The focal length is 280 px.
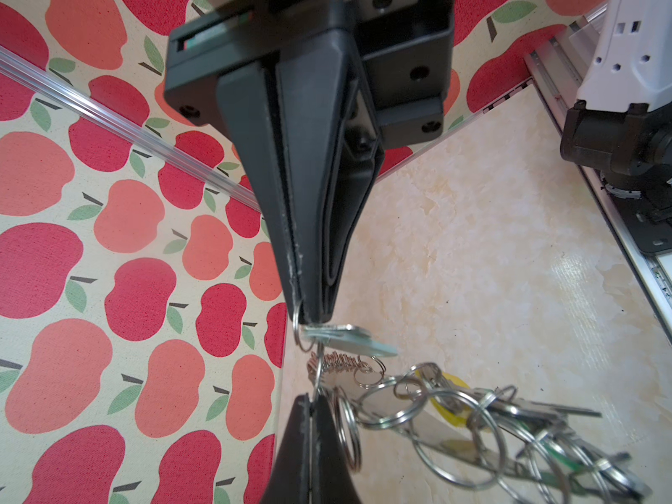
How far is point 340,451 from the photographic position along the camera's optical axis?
0.229ft

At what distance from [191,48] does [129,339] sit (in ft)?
2.23

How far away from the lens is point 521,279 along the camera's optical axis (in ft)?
1.49

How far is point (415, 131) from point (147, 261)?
73.5cm

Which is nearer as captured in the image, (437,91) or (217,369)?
(437,91)

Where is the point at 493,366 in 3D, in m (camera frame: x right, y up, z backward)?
(0.227, -0.156, -0.440)

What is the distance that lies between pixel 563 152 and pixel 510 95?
301 mm

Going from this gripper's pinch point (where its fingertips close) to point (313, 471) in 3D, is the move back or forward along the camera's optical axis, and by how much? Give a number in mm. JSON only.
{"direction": "back", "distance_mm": 28}

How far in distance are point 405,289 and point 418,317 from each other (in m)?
0.06

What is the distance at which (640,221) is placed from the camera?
0.38 m

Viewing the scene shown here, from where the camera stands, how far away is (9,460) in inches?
16.49

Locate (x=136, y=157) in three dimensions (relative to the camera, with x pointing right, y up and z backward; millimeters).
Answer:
(-536, 236, -702)

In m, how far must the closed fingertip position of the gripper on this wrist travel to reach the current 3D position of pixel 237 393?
0.73

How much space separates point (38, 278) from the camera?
1.663 feet

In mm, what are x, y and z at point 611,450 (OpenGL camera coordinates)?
(293, -199, -338)

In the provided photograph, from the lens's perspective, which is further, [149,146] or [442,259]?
[149,146]

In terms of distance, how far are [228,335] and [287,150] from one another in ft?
2.47

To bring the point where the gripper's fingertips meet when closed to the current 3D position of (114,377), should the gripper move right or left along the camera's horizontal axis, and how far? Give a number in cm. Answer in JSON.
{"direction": "left", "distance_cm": 45.1}

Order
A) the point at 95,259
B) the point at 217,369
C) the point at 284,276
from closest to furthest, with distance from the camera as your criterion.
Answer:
1. the point at 284,276
2. the point at 95,259
3. the point at 217,369

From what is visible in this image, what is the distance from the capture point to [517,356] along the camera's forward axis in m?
0.42

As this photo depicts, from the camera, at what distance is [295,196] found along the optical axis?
8.8 centimetres

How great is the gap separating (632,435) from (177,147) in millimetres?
985

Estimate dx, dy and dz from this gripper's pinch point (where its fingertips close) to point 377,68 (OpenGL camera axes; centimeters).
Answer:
(2.5, 11.1, -0.8)

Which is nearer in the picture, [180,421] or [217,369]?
[180,421]

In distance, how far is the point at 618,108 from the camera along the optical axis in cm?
30.1

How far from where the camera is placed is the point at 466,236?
1.764 feet

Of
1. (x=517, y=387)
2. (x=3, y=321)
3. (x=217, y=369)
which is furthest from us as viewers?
(x=217, y=369)
